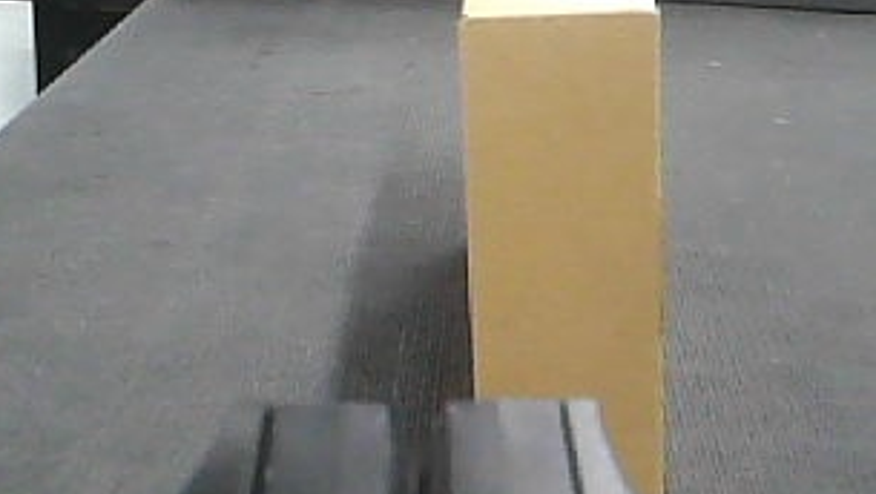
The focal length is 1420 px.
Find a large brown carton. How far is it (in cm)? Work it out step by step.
Position in the image: (558, 15)
Endpoints: (467, 202), (662, 198)
Size in the image = √((662 − 467)² + (202 − 198)²) = 195 px
Actual size ≈ 5.5 cm
Distance from the camera = focal length × actual size / size in the image = 1420 × 5.5 / 195 = 40.1 cm
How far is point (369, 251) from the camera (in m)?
0.60
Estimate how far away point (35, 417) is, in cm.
46.7
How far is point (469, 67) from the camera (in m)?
0.39
